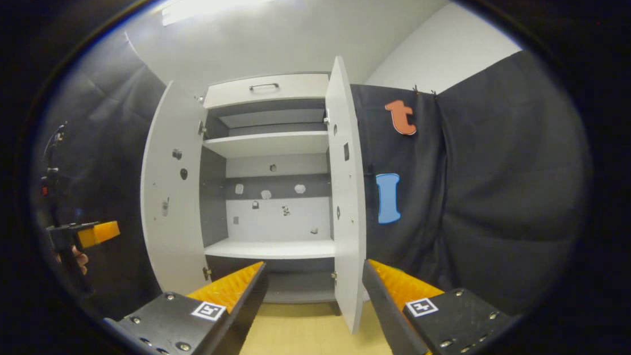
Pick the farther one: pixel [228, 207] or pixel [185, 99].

pixel [228, 207]

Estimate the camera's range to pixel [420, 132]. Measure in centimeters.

94.9

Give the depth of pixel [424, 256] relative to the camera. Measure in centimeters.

87.4

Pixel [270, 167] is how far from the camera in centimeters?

85.0

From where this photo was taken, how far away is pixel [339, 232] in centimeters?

44.6

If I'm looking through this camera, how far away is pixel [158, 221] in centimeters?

30.5

